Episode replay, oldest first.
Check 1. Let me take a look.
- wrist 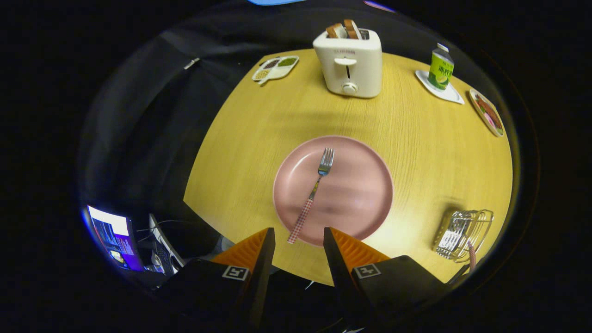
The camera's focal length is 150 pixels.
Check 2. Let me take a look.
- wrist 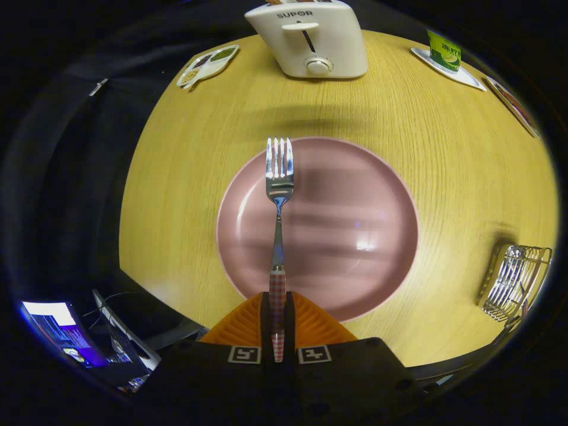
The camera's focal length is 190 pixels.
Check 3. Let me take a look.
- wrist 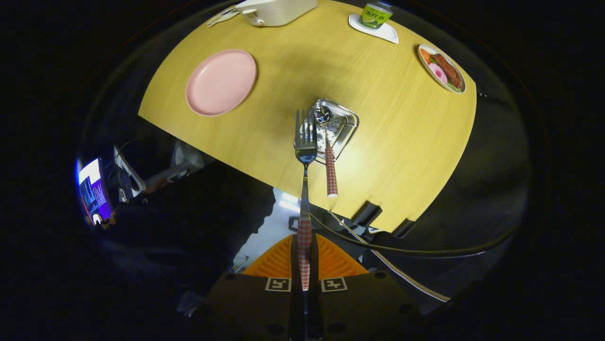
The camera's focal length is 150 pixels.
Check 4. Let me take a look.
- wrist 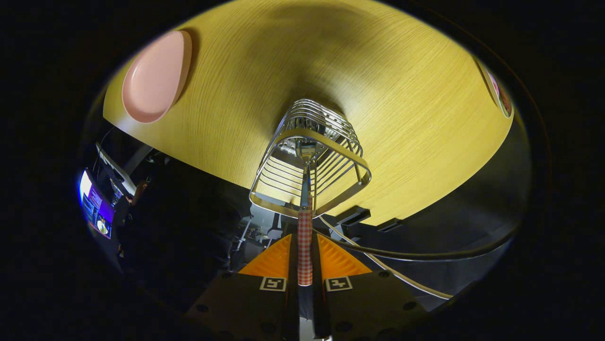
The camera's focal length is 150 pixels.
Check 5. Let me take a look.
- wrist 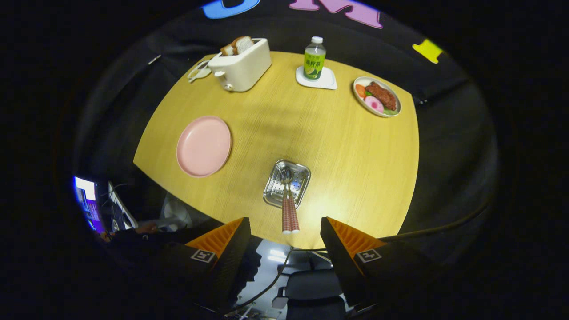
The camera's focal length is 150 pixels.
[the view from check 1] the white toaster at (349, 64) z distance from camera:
7 inches
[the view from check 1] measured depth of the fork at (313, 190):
10 inches
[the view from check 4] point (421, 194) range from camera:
11 inches
